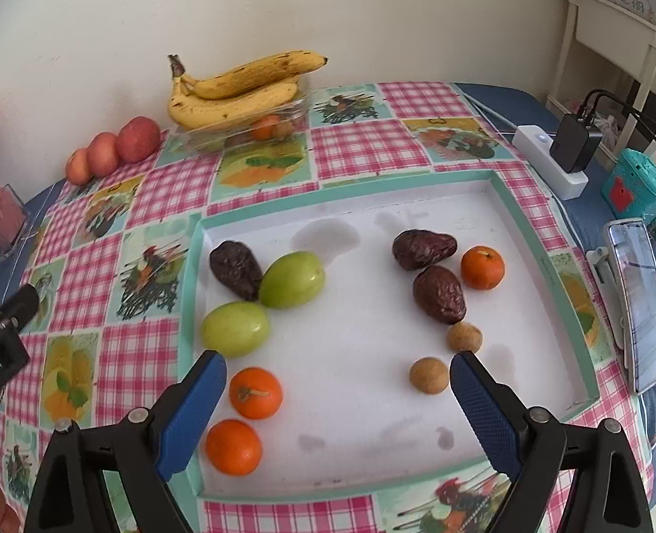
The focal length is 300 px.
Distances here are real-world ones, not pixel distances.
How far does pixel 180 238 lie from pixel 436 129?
33.0cm

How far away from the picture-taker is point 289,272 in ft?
0.66

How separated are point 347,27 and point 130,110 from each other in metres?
0.39

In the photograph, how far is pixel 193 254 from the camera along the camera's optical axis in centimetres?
23.4

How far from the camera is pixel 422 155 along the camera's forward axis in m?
0.29

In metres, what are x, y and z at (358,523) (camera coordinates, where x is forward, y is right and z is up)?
(0.135, 0.018, -0.164)

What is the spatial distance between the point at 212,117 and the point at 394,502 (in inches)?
15.84

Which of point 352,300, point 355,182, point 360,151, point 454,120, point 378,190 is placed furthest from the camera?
point 454,120

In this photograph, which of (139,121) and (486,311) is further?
(139,121)

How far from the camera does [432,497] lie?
13.9cm

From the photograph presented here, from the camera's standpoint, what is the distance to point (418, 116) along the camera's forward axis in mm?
357

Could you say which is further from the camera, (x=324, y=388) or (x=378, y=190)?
(x=378, y=190)

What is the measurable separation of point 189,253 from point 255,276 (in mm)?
63

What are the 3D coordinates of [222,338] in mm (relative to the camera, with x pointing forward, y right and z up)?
(178, -68, -46)

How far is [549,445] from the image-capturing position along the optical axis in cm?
4.8

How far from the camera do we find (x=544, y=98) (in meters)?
0.42

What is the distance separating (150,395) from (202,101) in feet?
1.12

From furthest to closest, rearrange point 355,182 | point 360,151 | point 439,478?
point 360,151
point 355,182
point 439,478

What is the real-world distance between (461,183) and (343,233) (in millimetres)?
124

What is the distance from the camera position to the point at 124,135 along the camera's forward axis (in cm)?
34.7

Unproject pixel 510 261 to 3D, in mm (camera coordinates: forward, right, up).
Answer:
(221, 158, 5)

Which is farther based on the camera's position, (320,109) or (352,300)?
(320,109)

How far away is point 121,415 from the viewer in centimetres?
18.6
